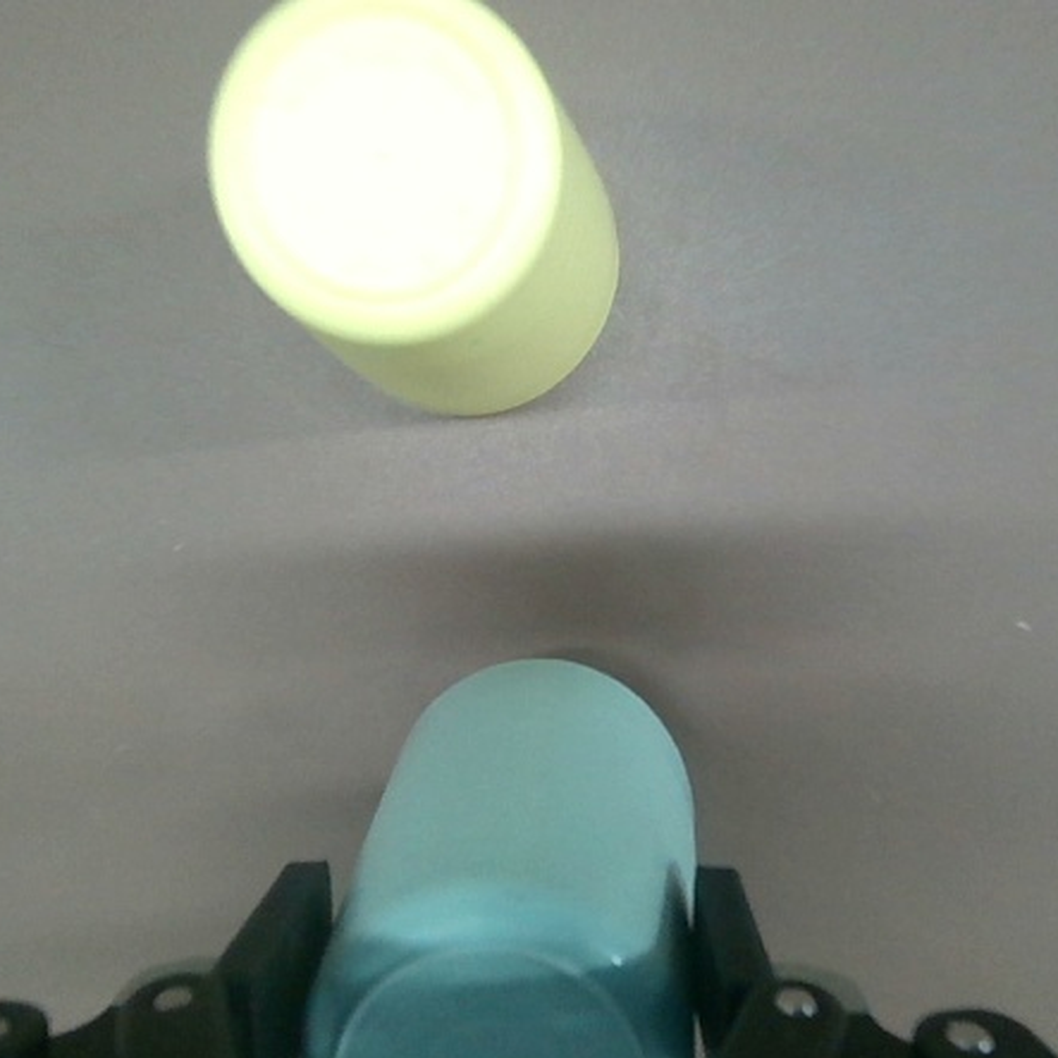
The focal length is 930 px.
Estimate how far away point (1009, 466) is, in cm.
22.6
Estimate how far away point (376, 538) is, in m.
0.234
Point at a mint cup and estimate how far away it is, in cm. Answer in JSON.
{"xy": [502, 997], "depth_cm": 12.5}
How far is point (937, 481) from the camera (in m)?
0.227
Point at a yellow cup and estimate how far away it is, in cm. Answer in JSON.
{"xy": [411, 192], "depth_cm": 14.3}
